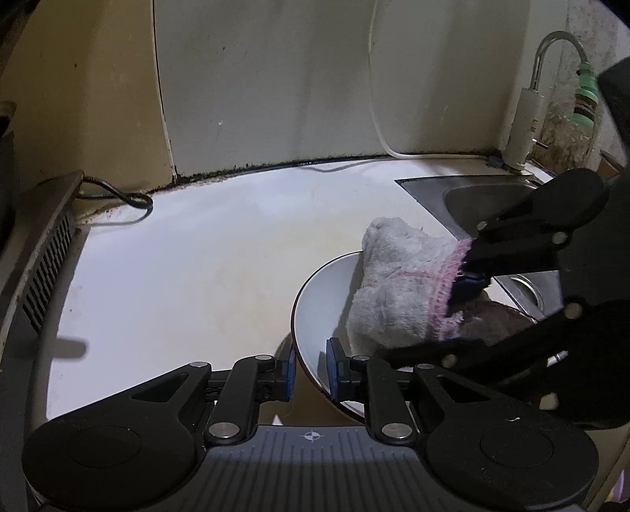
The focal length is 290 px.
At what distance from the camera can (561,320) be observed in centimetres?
8.8

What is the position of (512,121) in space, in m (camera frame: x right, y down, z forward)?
(0.443, -0.336, 0.479)

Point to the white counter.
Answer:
[197, 276]

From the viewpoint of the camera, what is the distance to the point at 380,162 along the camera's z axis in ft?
1.49

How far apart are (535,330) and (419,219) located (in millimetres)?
269

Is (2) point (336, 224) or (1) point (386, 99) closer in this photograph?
(2) point (336, 224)

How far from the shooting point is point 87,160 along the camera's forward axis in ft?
0.94

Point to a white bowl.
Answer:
(321, 315)

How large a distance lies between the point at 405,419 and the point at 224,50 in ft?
1.28

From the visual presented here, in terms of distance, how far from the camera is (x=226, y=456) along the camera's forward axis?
0.05m

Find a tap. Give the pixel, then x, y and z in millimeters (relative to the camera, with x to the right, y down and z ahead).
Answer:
[532,114], at (443, -319, 405)

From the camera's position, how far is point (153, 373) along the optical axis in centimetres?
19.1

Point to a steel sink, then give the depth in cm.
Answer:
[484, 201], 40.2 cm

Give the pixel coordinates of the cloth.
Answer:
(402, 292)

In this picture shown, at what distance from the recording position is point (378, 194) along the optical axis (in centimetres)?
38.2

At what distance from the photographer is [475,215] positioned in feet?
1.21

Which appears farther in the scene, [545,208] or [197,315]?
[197,315]

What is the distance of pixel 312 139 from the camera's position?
408 mm

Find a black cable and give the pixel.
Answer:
(122, 197)

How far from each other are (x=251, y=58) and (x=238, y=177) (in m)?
0.17

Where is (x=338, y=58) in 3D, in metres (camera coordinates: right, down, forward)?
(0.035, -0.292, 0.323)

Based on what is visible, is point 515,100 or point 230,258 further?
point 515,100

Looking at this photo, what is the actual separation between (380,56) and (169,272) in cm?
39.9
